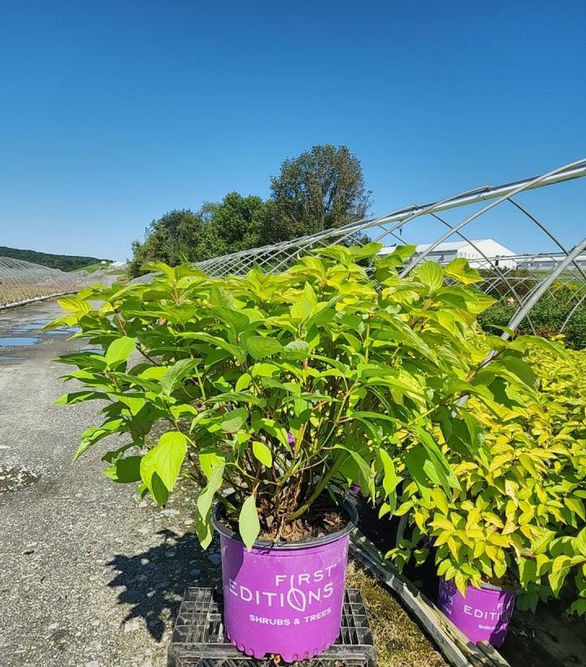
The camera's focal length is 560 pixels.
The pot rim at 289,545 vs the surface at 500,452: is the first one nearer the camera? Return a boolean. true
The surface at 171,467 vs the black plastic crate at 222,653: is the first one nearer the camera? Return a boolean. true
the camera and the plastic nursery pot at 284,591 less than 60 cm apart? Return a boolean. false
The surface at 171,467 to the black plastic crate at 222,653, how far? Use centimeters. They're about 58.1 cm apart.
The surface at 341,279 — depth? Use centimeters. 110.7 cm from the camera.
